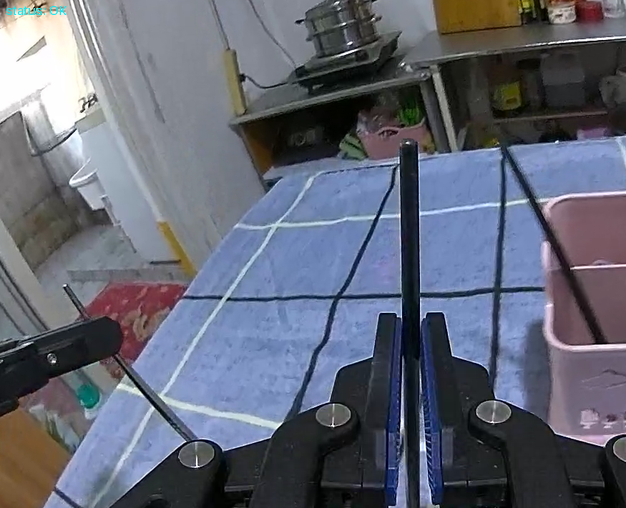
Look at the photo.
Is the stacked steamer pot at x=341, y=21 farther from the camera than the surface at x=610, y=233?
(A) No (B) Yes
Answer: B
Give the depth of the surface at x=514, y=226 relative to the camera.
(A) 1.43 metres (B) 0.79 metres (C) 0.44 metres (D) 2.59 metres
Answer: C
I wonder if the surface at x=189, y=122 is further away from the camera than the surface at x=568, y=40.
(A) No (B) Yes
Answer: B
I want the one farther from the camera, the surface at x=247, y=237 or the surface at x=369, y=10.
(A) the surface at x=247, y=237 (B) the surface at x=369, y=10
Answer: B
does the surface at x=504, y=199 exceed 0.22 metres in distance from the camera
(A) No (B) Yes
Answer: B
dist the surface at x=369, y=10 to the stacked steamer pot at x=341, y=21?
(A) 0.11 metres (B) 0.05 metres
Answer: A
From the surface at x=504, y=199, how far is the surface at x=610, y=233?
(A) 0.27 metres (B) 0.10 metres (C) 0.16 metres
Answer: A
